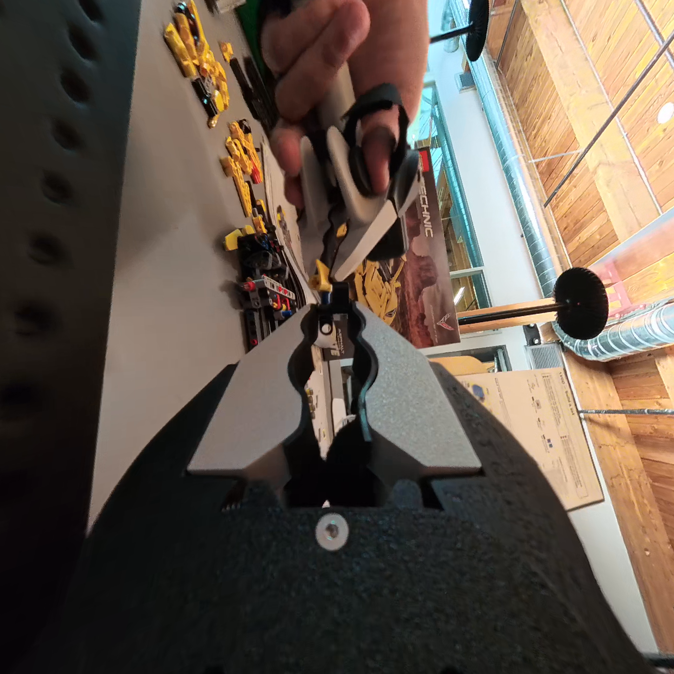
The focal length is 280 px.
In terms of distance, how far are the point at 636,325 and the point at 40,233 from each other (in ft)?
10.086

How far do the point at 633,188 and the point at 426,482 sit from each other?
4098mm

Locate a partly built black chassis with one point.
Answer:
(262,276)

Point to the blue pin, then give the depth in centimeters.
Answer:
[326, 297], 14.1 centimeters

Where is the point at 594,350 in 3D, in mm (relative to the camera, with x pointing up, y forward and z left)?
(-117, 2523, -2301)

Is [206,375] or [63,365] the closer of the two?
[63,365]

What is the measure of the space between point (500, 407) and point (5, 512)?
0.678 m

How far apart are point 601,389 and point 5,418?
4703mm

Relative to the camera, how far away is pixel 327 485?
19.5 centimetres

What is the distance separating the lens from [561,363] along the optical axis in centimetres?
355.5

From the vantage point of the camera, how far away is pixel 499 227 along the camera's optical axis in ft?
13.466

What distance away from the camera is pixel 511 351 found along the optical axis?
3731 millimetres

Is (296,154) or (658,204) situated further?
(658,204)

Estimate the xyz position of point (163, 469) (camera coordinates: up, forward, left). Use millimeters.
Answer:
(-30, 64, 39)

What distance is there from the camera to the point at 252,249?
0.254 meters

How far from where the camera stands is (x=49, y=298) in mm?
83

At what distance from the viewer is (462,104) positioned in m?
4.695

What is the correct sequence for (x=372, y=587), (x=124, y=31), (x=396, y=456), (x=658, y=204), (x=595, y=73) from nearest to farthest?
(x=372, y=587)
(x=396, y=456)
(x=124, y=31)
(x=658, y=204)
(x=595, y=73)

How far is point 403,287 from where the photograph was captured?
1.776 ft

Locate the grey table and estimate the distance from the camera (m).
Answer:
(164, 255), 0.162 m
